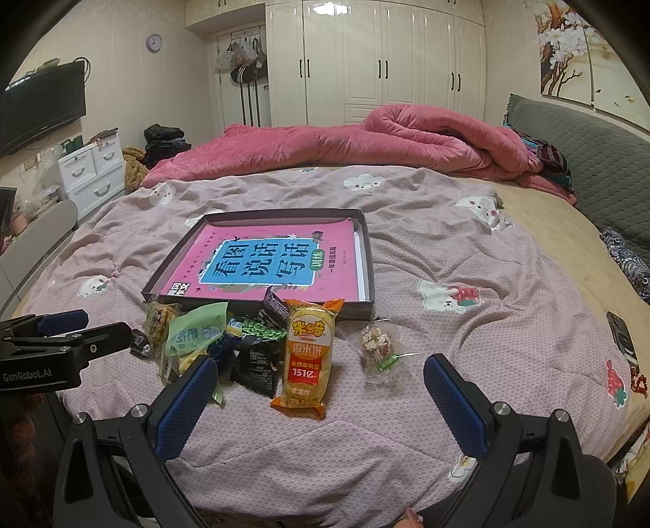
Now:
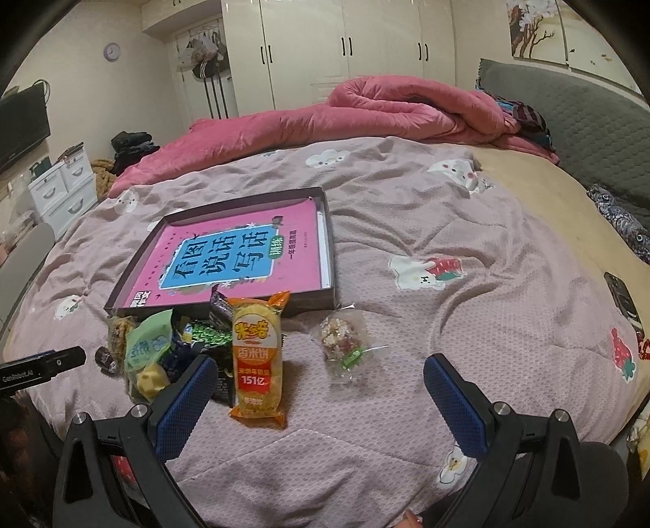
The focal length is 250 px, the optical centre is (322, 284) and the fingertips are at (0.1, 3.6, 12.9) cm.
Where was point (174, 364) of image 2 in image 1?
[218, 354]
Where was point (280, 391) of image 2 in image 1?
[325, 384]
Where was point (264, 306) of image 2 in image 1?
[321, 309]
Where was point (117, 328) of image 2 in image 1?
[158, 313]
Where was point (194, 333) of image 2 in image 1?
[244, 327]
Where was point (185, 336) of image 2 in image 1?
[230, 329]
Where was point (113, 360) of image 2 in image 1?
[148, 343]
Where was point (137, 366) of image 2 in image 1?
[181, 351]
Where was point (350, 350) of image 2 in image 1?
[387, 355]
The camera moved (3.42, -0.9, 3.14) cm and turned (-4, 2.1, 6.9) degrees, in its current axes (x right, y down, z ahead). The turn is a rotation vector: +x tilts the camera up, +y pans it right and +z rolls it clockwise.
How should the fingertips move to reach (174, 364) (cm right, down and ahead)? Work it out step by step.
In image 1: (218, 354)
Lens distortion: too large to triangulate
Estimated depth ~ 19.4 cm
Right of the camera ~ -13.6 cm
Down from the camera ~ 7.4 cm
From the fingertips = (right, down, depth) - fingertips = (-13.6, 7.4, 19.4) - (0.1, 3.6, 12.9) = (-13.7, 3.8, 6.5) cm
Is that point where the fingertips would close? no
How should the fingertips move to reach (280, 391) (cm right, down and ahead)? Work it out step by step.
In image 1: (325, 384)
Lens distortion: too large to triangulate
Estimated depth ~ 16.4 cm
Right of the camera ~ -3.0 cm
Down from the camera ~ 7.6 cm
From the fingertips = (right, down, depth) - fingertips = (-3.0, 7.6, 16.4) - (0.1, 3.6, 12.9) = (-3.1, 4.0, 3.5) cm
Is that point where the fingertips would close? no
